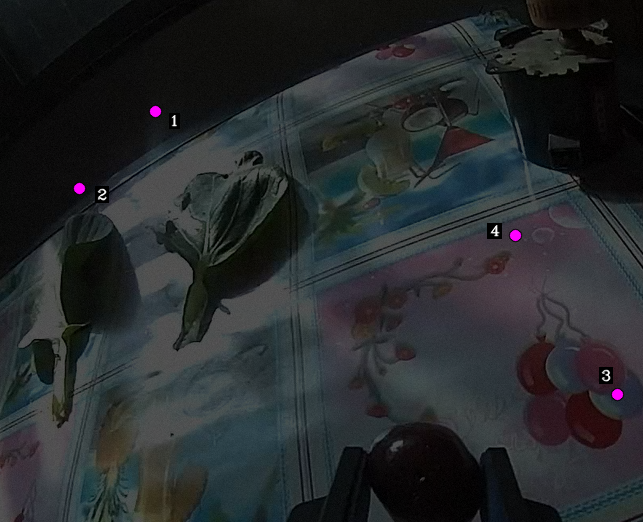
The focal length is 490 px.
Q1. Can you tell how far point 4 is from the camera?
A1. 0.193 metres

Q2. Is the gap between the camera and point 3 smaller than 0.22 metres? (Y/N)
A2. Y

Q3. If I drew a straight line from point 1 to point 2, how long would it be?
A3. 0.301 metres

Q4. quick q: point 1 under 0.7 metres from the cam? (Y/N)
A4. N

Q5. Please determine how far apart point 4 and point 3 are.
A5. 0.085 metres

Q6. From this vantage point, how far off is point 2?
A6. 1.190 metres

